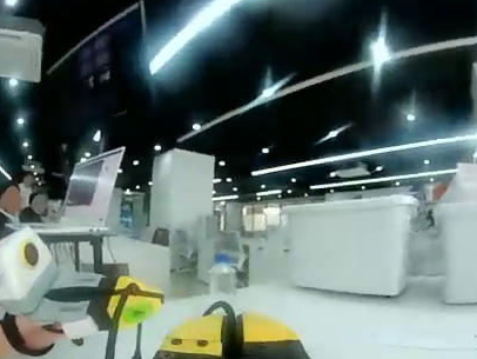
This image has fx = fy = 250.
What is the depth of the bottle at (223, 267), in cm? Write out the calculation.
True size ≈ 9.0 cm
Edges: (223, 254), (223, 293)
Apparent size = 293 − 254 = 39 px
Distance from the camera = focal length × true size / apparent size = 250 × 9.0 / 39 = 57.7 cm
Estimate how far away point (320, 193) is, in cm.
554.5
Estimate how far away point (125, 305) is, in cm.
18.5
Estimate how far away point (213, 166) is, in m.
5.629
